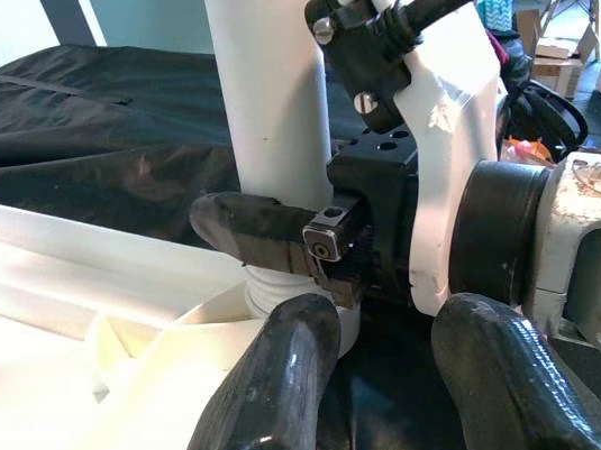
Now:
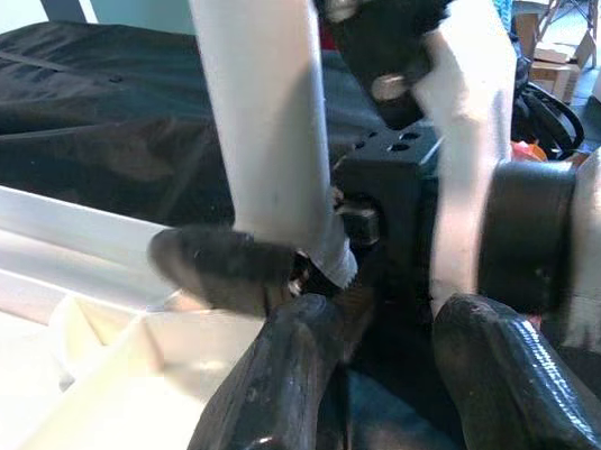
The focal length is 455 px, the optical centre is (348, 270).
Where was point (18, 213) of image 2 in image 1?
[46, 238]
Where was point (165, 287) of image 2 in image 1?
[187, 302]
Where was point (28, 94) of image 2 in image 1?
[46, 120]
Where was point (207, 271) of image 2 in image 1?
moved
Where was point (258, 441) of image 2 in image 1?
on the gripper
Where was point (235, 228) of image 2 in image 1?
moved
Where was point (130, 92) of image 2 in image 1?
[141, 114]
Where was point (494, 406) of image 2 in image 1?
on the gripper
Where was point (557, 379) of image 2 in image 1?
on the gripper
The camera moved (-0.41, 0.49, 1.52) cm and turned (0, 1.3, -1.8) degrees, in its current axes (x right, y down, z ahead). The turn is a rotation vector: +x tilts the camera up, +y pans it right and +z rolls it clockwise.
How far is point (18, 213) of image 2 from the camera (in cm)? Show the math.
In image 1: (46, 238)
Lens distortion: small
With the camera's turn undone = (46, 238) rotated by (0, -1.3, 1.8) degrees = (32, 228)
Disparity in y = 228 - 213 = 15 px
Pixels from centre = 228 - 270 = -42 px
Depth = (focal length × move down - pixels from centre × move ahead) / disparity = (455 × 0.49 - (-42) × 1.52) / 15 = (222.95 - (-63.84)) / 15 = 286.79 / 15 = 19.1 cm
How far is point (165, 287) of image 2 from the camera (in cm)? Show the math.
In image 1: (187, 302)
Lens distortion: small
With the camera's turn undone = (187, 302) rotated by (0, -1.3, 1.8) degrees = (174, 297)
Disparity in y = 297 - 287 = 10 px
Pixels from centre = 297 - 270 = 27 px
Depth = (focal length × move down - pixels from centre × move ahead) / disparity = (455 × 0.49 - 27 × 1.52) / 10 = (222.95 - 41.04) / 10 = 181.91 / 10 = 18.2 cm
